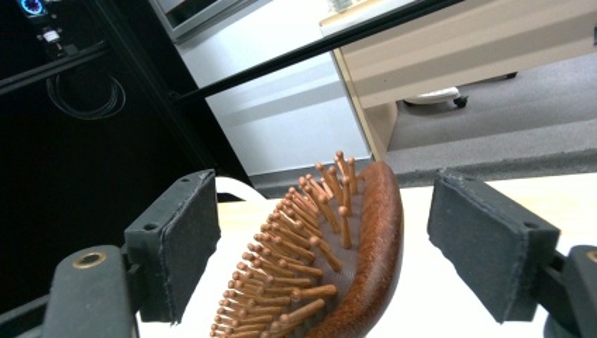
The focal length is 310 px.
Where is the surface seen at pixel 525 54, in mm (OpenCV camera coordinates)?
(783, -393, 1042)

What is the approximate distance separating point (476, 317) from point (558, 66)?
6.233 feet

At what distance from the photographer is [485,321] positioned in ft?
0.67

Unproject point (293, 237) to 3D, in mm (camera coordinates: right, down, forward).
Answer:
(-1, 21, 94)

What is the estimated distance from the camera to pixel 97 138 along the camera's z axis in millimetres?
1266

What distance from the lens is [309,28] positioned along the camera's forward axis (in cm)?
121.7

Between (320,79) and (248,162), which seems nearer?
(320,79)

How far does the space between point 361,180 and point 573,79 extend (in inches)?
73.38

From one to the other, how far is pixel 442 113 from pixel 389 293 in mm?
1769

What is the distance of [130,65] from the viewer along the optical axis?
1.27 m

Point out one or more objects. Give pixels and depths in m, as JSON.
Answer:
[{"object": "hairbrush", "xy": [331, 259], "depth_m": 0.101}]

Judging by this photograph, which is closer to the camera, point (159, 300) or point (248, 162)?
point (159, 300)

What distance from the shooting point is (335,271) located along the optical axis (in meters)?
0.09

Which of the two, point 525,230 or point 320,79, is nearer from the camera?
point 525,230

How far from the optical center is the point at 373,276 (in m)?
0.09

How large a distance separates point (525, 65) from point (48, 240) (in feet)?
6.00

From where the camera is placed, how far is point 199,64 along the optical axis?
151.0 centimetres

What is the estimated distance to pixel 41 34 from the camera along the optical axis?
110.2 cm
